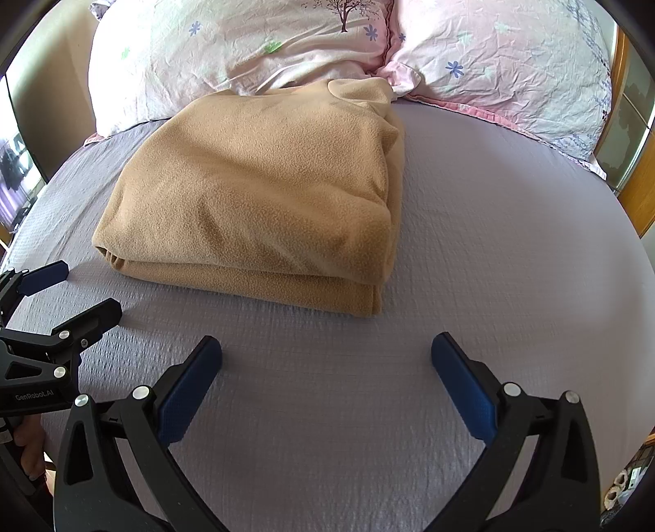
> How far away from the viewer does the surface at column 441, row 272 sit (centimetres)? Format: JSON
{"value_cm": 14.9}
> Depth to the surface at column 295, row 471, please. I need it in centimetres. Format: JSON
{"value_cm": 8.9}
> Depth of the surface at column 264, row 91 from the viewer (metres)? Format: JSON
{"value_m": 0.256}
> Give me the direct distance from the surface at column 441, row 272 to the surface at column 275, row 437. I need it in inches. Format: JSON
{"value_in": 5.4}
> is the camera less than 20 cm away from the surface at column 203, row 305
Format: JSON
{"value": true}
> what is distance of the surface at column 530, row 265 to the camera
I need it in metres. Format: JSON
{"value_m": 0.155}
